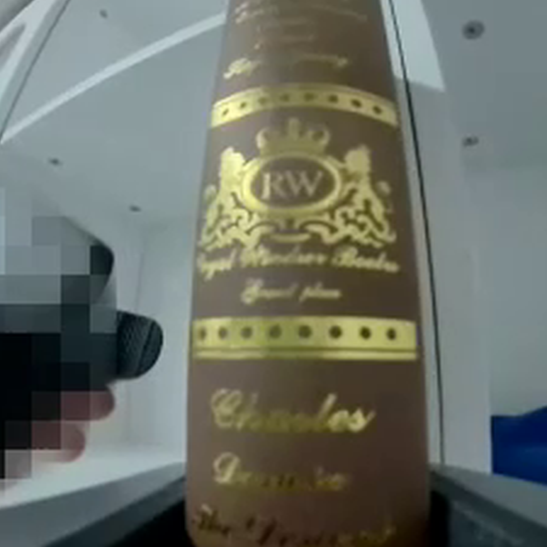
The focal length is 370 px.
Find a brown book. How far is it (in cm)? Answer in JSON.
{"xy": [307, 465], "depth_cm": 6.6}
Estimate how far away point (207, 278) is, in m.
0.082
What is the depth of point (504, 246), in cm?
33.3
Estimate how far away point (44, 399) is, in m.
0.111
